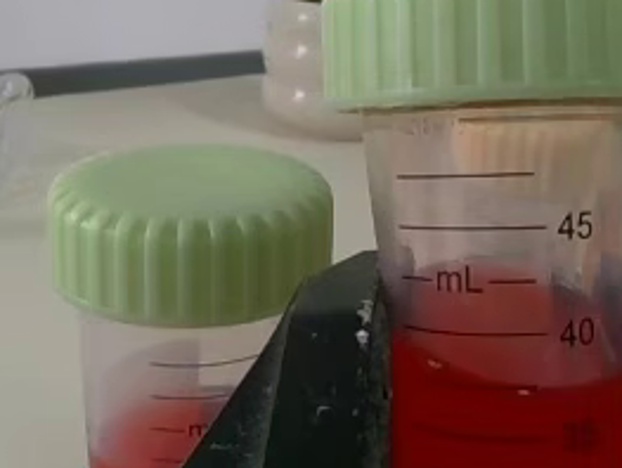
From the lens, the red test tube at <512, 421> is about 3.1 inches away.
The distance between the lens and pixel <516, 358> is 3.1 inches.
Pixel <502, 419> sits 3.1 inches from the camera.
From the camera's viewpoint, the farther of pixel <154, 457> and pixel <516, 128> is pixel <154, 457>.
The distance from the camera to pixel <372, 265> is 3.6 inches.
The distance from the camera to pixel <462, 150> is 3.0 inches.
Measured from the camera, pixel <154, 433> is 4.7 inches away.
